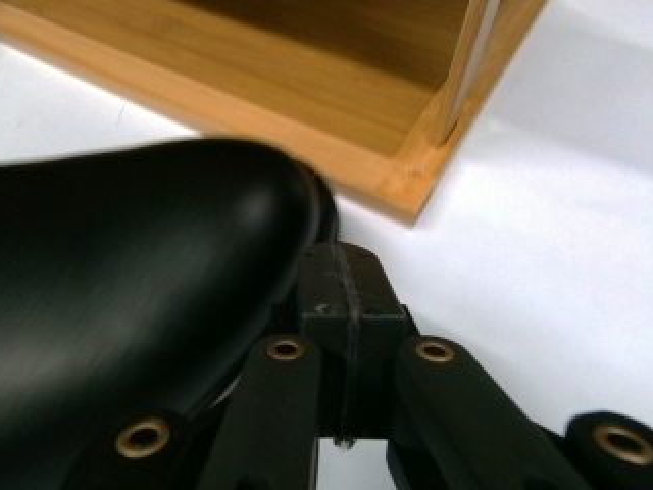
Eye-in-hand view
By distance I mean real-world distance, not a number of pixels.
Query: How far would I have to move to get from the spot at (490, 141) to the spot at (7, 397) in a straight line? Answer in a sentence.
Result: The 3D distance between the spot at (490, 141) and the spot at (7, 397) comes to 200 millimetres.
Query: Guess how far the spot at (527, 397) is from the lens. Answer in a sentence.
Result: By my estimate, the spot at (527, 397) is 144 millimetres from the camera.
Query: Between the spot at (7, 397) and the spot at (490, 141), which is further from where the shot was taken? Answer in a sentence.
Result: Out of the spot at (490, 141) and the spot at (7, 397), the one further from the camera is the spot at (490, 141).
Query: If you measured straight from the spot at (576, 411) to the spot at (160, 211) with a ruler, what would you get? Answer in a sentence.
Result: Measured in 3D, the distance from the spot at (576, 411) to the spot at (160, 211) is 148 millimetres.
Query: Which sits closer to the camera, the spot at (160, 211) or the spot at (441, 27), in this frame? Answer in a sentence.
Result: Comparing the spot at (160, 211) with the spot at (441, 27), the nearer to the camera is the spot at (160, 211).
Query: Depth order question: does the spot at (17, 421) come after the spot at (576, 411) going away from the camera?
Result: No.
